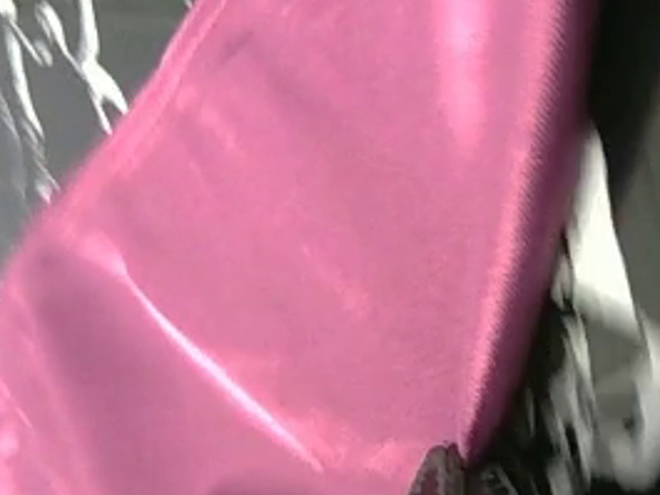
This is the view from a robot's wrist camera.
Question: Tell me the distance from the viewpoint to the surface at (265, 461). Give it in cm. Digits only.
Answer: 19.1

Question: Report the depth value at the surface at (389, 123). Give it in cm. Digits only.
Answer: 14.4

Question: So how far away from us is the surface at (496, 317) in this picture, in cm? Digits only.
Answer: 13.1

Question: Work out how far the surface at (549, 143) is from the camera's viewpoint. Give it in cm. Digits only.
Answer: 12.0

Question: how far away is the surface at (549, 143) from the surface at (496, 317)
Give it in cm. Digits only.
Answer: 2.6

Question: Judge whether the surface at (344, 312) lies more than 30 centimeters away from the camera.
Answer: no

